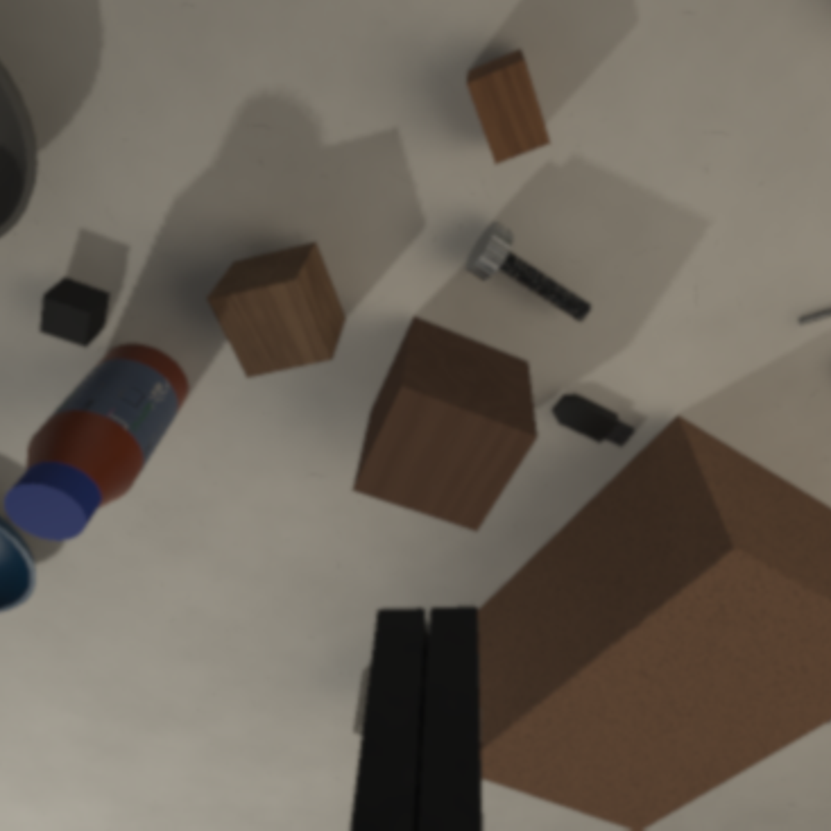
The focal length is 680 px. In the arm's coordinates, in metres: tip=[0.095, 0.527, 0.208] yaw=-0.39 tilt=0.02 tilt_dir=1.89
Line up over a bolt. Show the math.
Bolt: pixel (499, 256)
Where the gripper would land: (456, 226)
Offset right in the image ≈ 0.018 m
Offset up in the image ≈ -0.004 m
Image right, in the arm's axes = (cos(yaw), sin(yaw)) = (cos(-0.39), sin(-0.39)) = (0.925, -0.380)
Image up, in the arm's axes = (-sin(yaw), cos(yaw)) = (0.380, 0.925)
Move = offset right · image right + offset up · image up = 0.018 · (0.925, -0.380) + (-0.004) · (0.380, 0.925) = (0.015, -0.011) m
Target = tip + move = (0.095, 0.527) + (0.015, -0.011) = (0.110, 0.516) m
Length of the move = √(0.015² + (-0.011)²) = 0.019 m
Lined up before moving (within 0.02 m)? 0.019 < 0.02, so yes
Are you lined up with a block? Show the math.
Block: pixel (508, 107)
Where the gripper would land: (456, 226)
Offset right in the image ≈ 0.022 m
Offset up in the image ≈ 0.054 m
Image right, in the arm's axes = (cos(yaw), sin(yaw)) = (cos(-0.39), sin(-0.39)) = (0.925, -0.380)
Image up, in the arm's axes = (-sin(yaw), cos(yaw)) = (0.380, 0.925)
Move = offset right · image right + offset up · image up = 0.022 · (0.925, -0.380) + 0.054 · (0.380, 0.925) = (0.041, 0.042) m
Target = tip + move = (0.095, 0.527) + (0.041, 0.042) = (0.136, 0.569) m
Length of the move = √(0.041² + 0.042²) = 0.059 m
Lined up (within 0.02 m)? 0.059 ≥ 0.02, so no
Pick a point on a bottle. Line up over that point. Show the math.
Bottle: pixel (96, 442)
Where the gripper would land: (456, 226)
Offset right in the image ≈ -0.146 m
Offset up in the image ≈ -0.060 m
Image right, in the arm's axes = (cos(yaw), sin(yaw)) = (cos(-0.39), sin(-0.39)) = (0.925, -0.380)
Image up, in the arm's axes = (-sin(yaw), cos(yaw)) = (0.380, 0.925)
Move = offset right · image right + offset up · image up = -0.146 · (0.925, -0.380) + (-0.060) · (0.380, 0.925) = (-0.158, 0.000) m
Target = tip + move = (0.095, 0.527) + (-0.158, 0.000) = (-0.063, 0.527) m
Length of the move = √((-0.158)² + 0.000²) = 0.158 m
Lined up before moving (within 0.02 m)? 0.158 ≥ 0.02, so no
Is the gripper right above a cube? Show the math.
Cube: pixel (73, 311)
Where the gripper would land: (456, 226)
Offset right in the image ≈ -0.168 m
Offset up in the image ≈ -0.026 m
Image right, in the arm's axes = (cos(yaw), sin(yaw)) = (cos(-0.39), sin(-0.39)) = (0.925, -0.380)
Image up, in the arm's axes = (-sin(yaw), cos(yaw)) = (0.380, 0.925)
Move = offset right · image right + offset up · image up = -0.168 · (0.925, -0.380) + (-0.026) · (0.380, 0.925) = (-0.165, 0.040) m
Target = tip + move = (0.095, 0.527) + (-0.165, 0.040) = (-0.070, 0.567) m
Length of the move = √((-0.165)² + 0.040²) = 0.170 m
Lined up (within 0.02 m)? 0.170 ≥ 0.02, so no
